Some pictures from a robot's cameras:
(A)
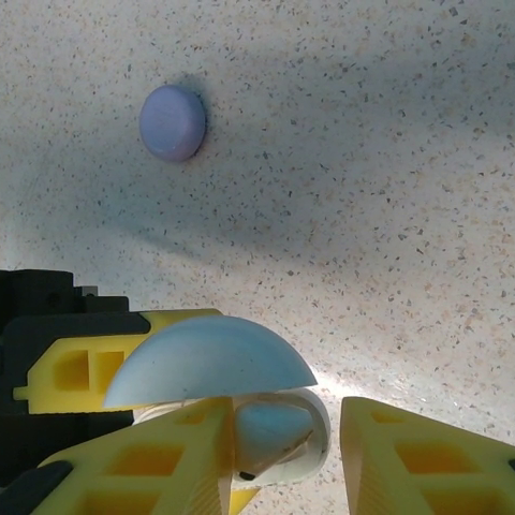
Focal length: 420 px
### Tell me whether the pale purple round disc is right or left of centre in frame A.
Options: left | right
left

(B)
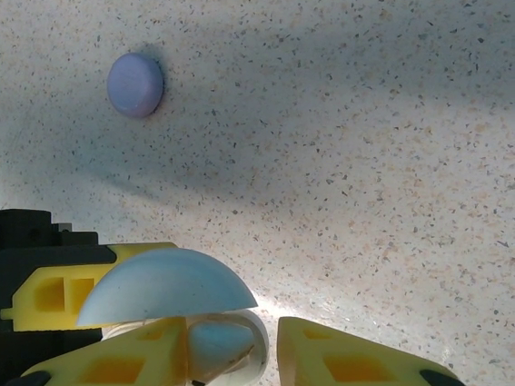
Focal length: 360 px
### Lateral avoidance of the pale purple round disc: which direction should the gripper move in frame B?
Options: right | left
right

